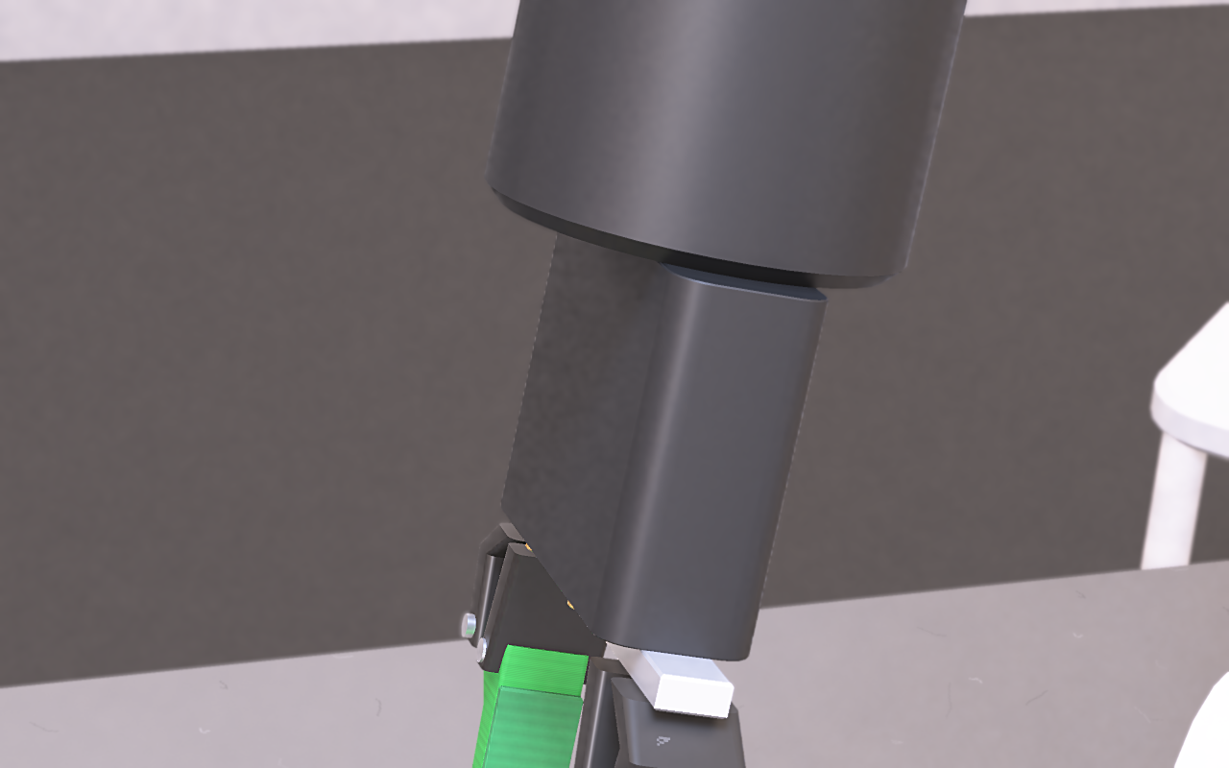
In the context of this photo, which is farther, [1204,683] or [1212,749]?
[1204,683]

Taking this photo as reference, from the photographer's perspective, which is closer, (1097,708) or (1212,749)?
(1212,749)

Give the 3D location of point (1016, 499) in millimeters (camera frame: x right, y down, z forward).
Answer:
(329, 95, 3098)

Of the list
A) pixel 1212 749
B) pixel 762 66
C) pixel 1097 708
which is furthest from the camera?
pixel 1097 708

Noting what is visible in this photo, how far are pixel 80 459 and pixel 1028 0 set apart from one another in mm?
1364

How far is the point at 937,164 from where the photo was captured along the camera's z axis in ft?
11.981

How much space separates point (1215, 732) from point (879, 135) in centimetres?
49.0

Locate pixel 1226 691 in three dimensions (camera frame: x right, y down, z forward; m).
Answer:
(0.173, 0.087, 1.070)

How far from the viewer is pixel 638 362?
610 millimetres

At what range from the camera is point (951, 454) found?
3.156 metres

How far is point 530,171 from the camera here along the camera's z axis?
0.615m

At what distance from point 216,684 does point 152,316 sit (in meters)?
2.001

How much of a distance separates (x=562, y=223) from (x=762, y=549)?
0.062m

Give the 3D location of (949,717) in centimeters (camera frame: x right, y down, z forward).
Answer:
(11.5, 11.5, 130.5)

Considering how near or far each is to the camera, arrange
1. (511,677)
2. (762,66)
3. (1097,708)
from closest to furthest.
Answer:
(762,66) → (511,677) → (1097,708)

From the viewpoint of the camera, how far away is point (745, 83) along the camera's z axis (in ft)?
1.962

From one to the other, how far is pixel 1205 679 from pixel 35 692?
16.10 inches

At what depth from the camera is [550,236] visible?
3457mm

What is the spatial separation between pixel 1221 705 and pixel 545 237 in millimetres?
2409

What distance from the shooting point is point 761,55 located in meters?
0.597

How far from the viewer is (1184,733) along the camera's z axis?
4.286 feet

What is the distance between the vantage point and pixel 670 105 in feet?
1.968
